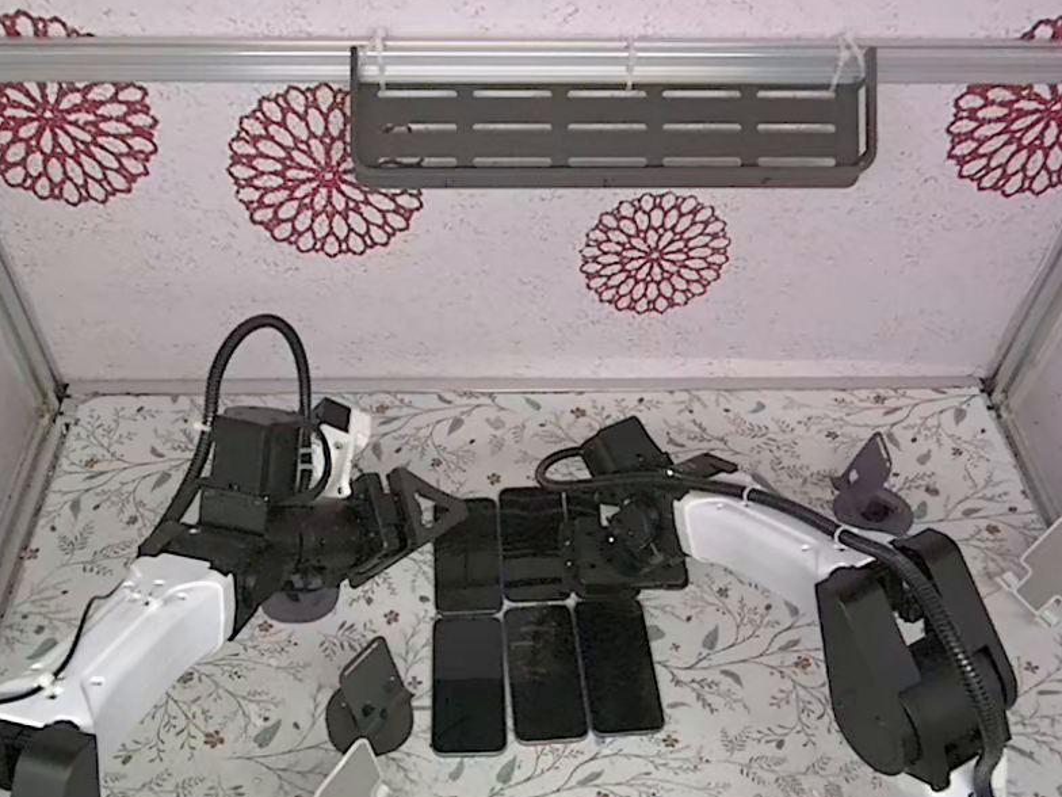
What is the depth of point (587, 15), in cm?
93.2
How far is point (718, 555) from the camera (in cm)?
74.7
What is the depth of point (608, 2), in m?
0.926
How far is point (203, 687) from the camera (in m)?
0.981
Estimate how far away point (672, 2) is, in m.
0.928
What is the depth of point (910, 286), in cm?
118.2
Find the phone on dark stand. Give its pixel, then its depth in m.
(468, 647), 1.001 m
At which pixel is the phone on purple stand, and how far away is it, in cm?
(466, 568), 108.0 cm
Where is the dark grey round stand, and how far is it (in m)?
(374, 704), 0.910 m
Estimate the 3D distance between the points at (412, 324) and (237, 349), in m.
0.494
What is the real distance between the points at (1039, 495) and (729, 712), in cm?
53.1
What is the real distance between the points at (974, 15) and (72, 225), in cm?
93.3
